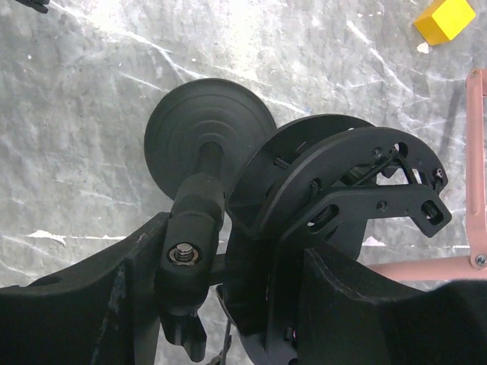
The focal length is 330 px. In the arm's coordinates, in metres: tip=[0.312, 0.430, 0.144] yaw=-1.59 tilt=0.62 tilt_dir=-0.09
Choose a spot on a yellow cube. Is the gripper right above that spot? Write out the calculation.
Yellow cube: pixel (447, 17)
Where the gripper would land: (229, 222)
Offset right in the picture ≈ 0.164 m
Offset up in the picture ≈ 0.111 m
Picture right, in the arm's axes = (cos(yaw), sin(yaw)) = (cos(-1.59), sin(-1.59)) = (-0.019, -1.000)
Picture up, in the arm's axes = (-sin(yaw), cos(yaw)) = (1.000, -0.019)
Move = offset right · picture right + offset up · picture up = 0.164 · (-0.019, -1.000) + 0.111 · (1.000, -0.019) = (0.108, -0.166) m
Target = tip + move = (0.312, 0.430) + (0.108, -0.166) = (0.420, 0.264) m
Distance to move = √(0.108² + (-0.166)²) = 0.198 m
Lined up (within 0.02 m)? 0.198 ≥ 0.02, so no
